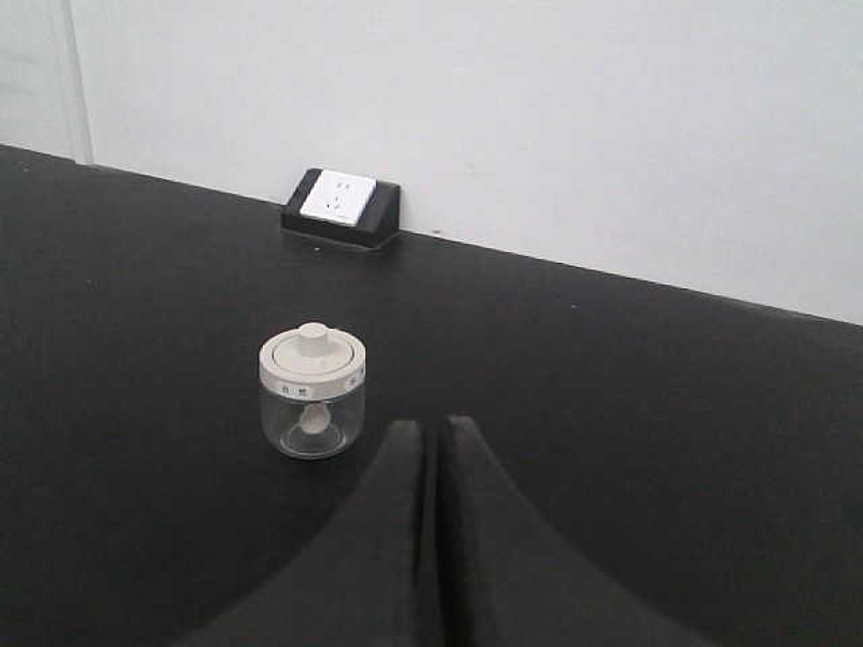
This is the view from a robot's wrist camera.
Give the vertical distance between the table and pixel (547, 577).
around 29 cm

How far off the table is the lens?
around 35 cm

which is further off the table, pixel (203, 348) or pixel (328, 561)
pixel (328, 561)

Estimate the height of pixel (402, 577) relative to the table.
around 29 cm

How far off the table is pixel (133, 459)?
around 0 cm

